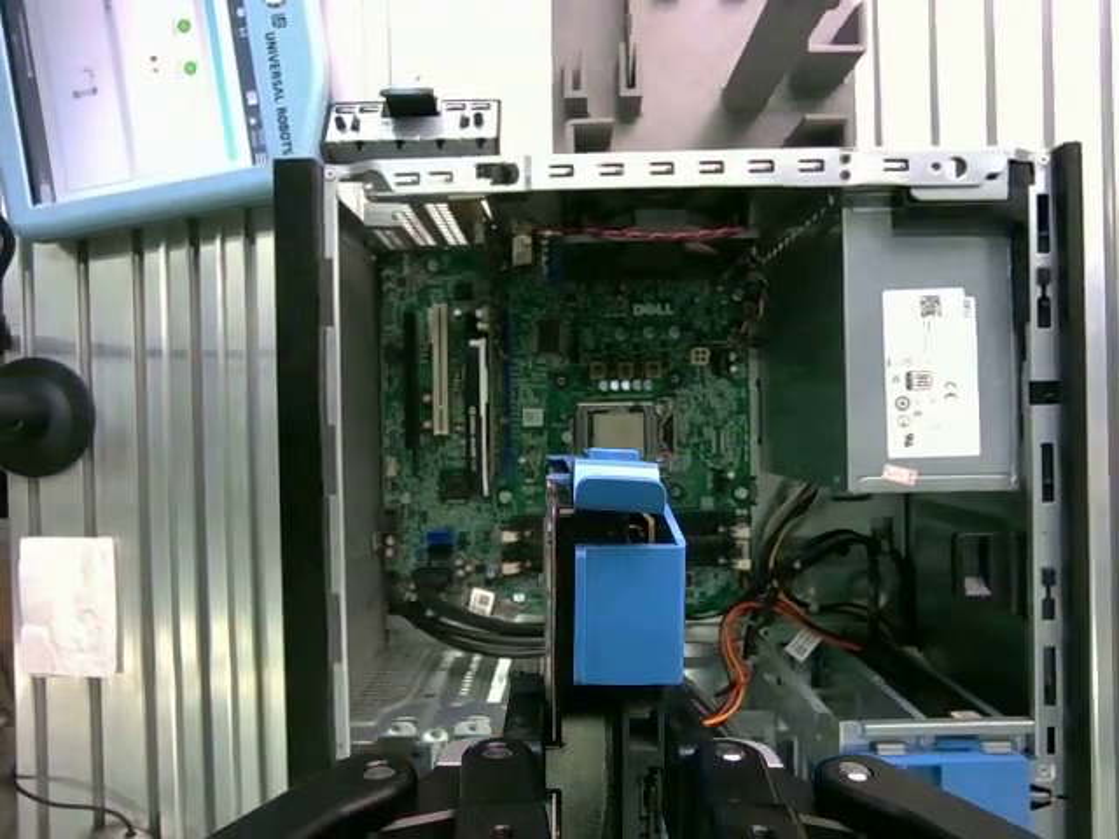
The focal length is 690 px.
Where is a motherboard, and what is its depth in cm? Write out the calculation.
Pixel: (530, 353)
Edge pixels: (384, 429), (748, 422)
Apparent span = √((748 − 384)² + (429 − 422)²) = 364 px
Real span ≈ 24.3 cm
Depth = focal length × real span / apparent span = 690 × 24.3 / 364 = 46.1 cm
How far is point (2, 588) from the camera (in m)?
0.52
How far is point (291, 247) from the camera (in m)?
0.31
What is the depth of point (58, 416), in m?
0.47
